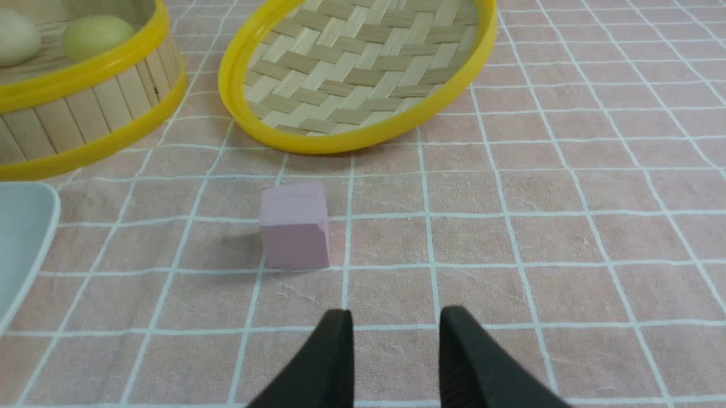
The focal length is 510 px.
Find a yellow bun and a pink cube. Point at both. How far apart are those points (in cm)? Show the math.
Yellow bun: pixel (96, 34), depth ≈ 39.2 cm
Pink cube: pixel (296, 226), depth ≈ 26.5 cm
Gap in the image plane ≈ 22.2 cm
Depth gap = 39.2 - 26.5 = 12.7 cm
Straight-line distance = √(gap in the image plane² + depth gap²) = √(22.2² + 12.7²) = 25.6 cm
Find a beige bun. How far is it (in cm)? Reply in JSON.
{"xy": [14, 36], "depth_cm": 45.5}
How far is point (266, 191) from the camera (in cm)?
28.3
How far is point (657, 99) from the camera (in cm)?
40.4
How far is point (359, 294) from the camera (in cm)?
27.1
